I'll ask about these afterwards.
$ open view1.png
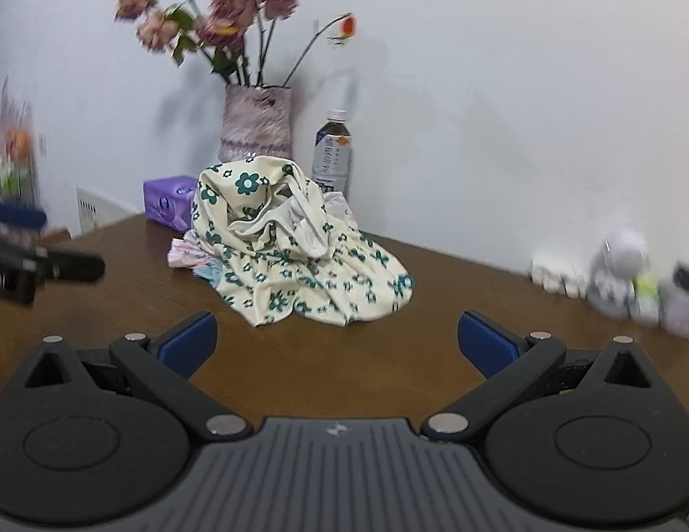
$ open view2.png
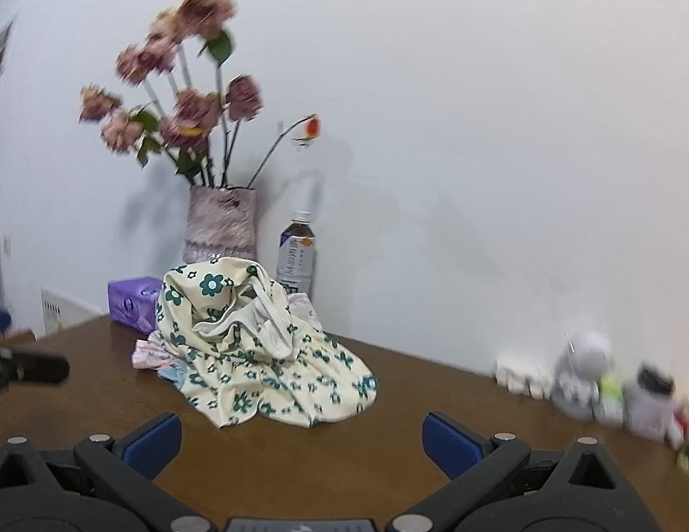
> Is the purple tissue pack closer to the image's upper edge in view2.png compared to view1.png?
No.
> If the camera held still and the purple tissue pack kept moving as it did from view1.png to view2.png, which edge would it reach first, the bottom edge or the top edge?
The bottom edge.
